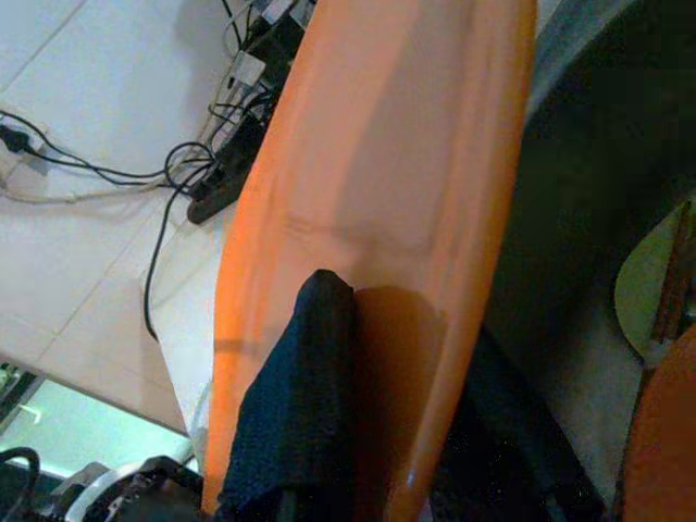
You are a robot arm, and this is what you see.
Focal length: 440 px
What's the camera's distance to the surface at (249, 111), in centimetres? 63.1 cm.
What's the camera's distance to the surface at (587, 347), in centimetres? 33.1 cm.
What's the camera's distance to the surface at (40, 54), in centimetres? 67.0 cm.
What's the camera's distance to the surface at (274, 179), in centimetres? 20.7 cm.
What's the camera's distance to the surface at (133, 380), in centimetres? 83.2 cm.
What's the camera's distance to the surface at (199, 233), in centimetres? 71.5 cm.
